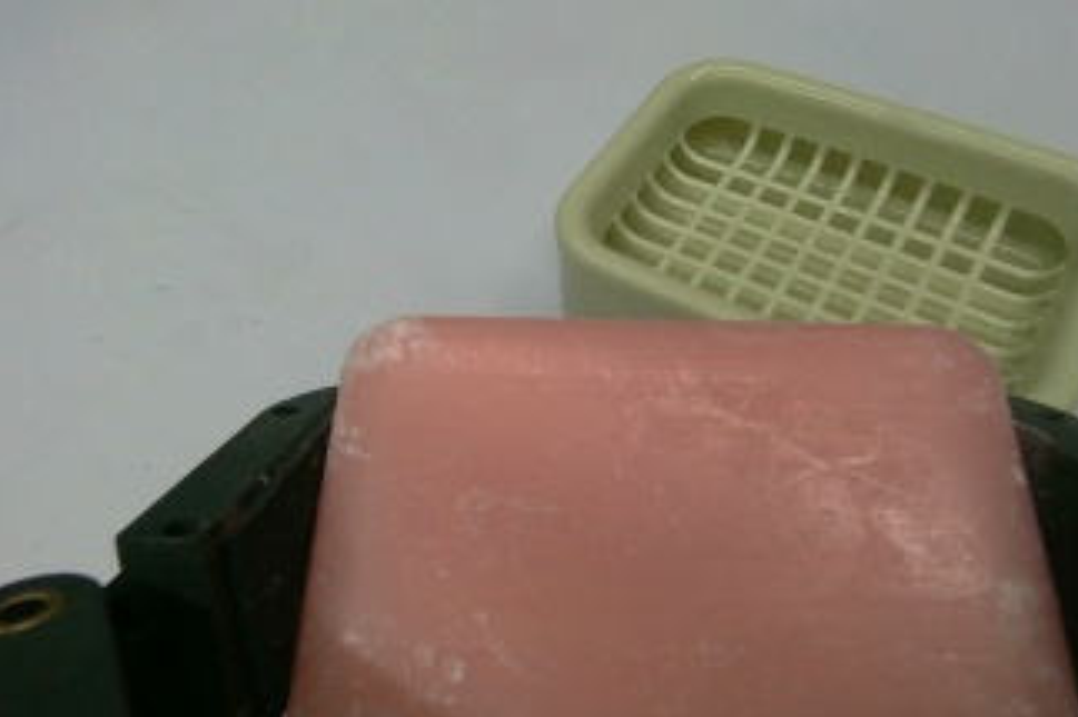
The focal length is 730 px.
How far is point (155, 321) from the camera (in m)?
0.213
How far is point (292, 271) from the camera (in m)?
0.218
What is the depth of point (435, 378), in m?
0.077
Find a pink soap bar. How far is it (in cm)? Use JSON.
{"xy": [679, 588], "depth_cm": 6.6}
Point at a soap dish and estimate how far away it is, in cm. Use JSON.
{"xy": [792, 201], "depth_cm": 19.2}
